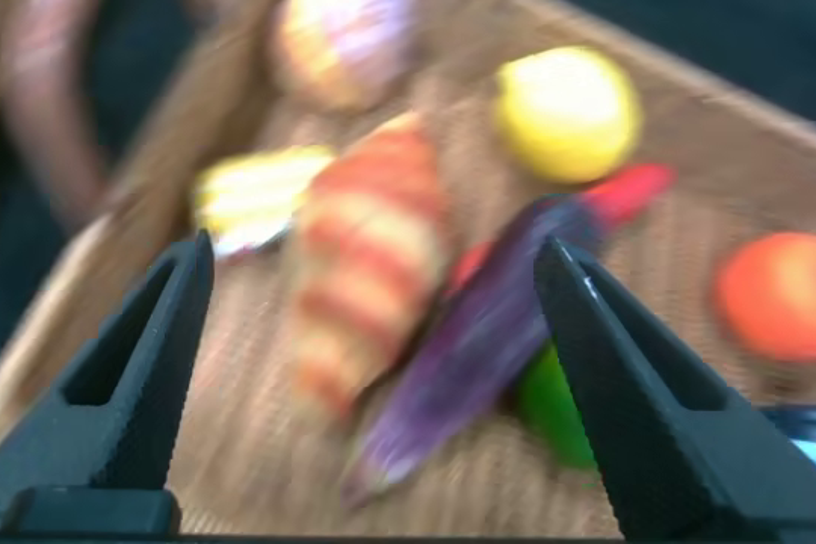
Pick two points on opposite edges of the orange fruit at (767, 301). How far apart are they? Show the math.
Actual span ≈ 6.8 cm
Edges: (767, 236), (767, 355)
Span in the image = 355 - 236 = 119 px
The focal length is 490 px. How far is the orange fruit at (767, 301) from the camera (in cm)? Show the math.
Distance = focal length * actual span / span in the image = 490 * 6.8 / 119 = 28.0 cm
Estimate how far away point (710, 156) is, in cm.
31.1
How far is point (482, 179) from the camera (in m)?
0.297
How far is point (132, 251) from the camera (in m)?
0.206
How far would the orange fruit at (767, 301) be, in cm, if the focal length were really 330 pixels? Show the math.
Distance = focal length * actual span / span in the image = 330 * 6.8 / 119 = 18.9 cm
